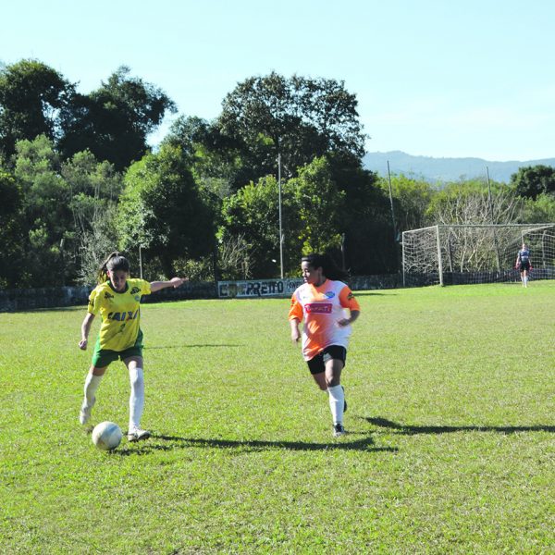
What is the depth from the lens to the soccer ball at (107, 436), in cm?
717.2
